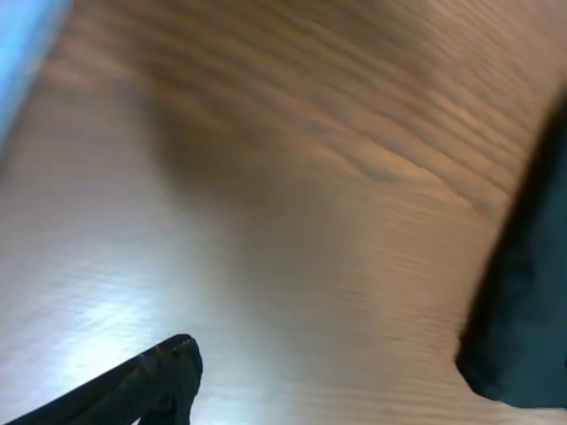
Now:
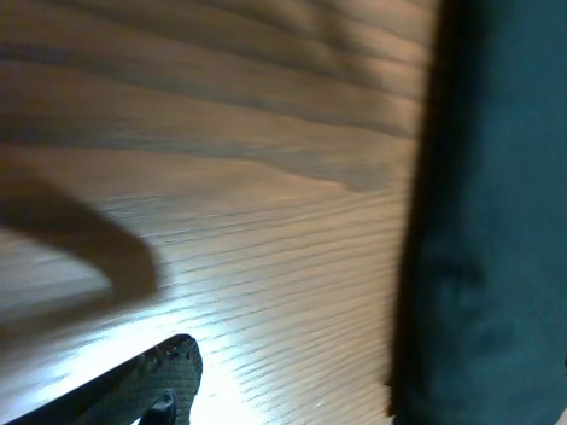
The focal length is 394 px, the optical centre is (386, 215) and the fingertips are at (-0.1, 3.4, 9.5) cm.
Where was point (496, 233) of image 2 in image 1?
[547, 257]
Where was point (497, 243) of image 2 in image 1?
[546, 260]
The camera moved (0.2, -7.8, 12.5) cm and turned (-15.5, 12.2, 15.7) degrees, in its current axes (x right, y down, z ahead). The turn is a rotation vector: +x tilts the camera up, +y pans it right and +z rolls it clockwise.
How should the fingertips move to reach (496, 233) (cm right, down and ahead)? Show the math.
Same point in image 1: (547, 257)
Lens distortion: small
Without the rotation = (547, 257) rotated by (15.5, -12.2, -15.7) degrees = (449, 119)
Shift in y = 119 - 233 = -114 px
Pixels from centre = 119 - 215 = -96 px
Depth = (focal length · move down - pixels from centre · move ahead) / shift = (394 · (-7.8) - (-96) · 12.5) / (-114) = (-3073.2 - (-1200)) / (-114) = -1873.2 / (-114) = 16.4 cm
Right of the camera = (x - centre x) · depth / focal length = (496 - 386) · 16.4 / 394 = 4.6 cm
Down from the camera = (y - centre y) · depth / focal length = (233 - 215) · 16.4 / 394 = 0.7 cm
From the fingertips = (right, down, depth) - fingertips = (4.6, 0.7, 16.4) - (-0.1, 3.4, 9.5) = (4.7, -2.7, 6.9) cm
Between the fingers? no
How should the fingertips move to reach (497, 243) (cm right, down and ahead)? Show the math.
Same point in image 1: (546, 260)
Lens distortion: small
Without the rotation = (546, 260) rotated by (15.5, -12.2, -15.7) degrees = (449, 122)
Shift in y = 122 - 243 = -121 px
Pixels from centre = 122 - 215 = -93 px
Depth = (focal length · move down - pixels from centre · move ahead) / shift = (394 · (-7.8) - (-93) · 12.5) / (-121) = (-3073.2 - (-1162.5)) / (-121) = -1910.7 / (-121) = 15.8 cm
Right of the camera = (x - centre x) · depth / focal length = (497 - 386) · 15.8 / 394 = 4.5 cm
Down from the camera = (y - centre y) · depth / focal length = (243 - 215) · 15.8 / 394 = 1.1 cm
From the fingertips = (right, down, depth) - fingertips = (4.5, 1.1, 15.8) - (-0.1, 3.4, 9.5) = (4.6, -2.3, 6.3) cm
Between the fingers? no
